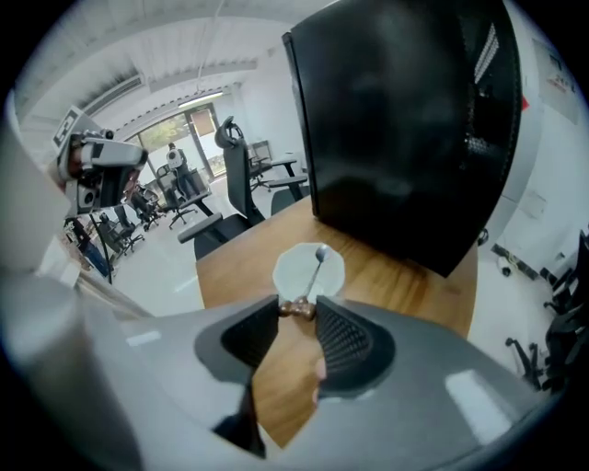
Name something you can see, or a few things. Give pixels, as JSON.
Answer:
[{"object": "spoon", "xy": [317, 264]}]

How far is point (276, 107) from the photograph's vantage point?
2.405 metres

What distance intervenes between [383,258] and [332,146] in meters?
0.259

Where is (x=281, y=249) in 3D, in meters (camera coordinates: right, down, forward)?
(-0.040, 0.051, 0.358)

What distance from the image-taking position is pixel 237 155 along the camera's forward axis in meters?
0.665

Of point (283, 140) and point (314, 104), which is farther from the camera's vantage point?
point (283, 140)

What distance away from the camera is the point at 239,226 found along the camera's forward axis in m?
0.997

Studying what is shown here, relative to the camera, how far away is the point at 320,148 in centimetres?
26.7

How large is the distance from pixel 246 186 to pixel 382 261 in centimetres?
70.3

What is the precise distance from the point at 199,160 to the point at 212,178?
786mm

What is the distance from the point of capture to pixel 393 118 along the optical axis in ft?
0.444

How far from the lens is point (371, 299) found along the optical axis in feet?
0.710

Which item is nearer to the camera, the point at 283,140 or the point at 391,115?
the point at 391,115

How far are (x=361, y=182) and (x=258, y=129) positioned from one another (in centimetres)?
436.2

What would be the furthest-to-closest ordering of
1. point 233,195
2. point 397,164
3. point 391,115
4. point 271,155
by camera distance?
point 271,155 > point 233,195 > point 397,164 > point 391,115

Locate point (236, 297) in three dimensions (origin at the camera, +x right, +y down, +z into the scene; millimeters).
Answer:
(-130, 146, 267)

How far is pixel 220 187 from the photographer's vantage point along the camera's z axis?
3.781m

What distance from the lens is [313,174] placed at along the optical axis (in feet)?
1.088
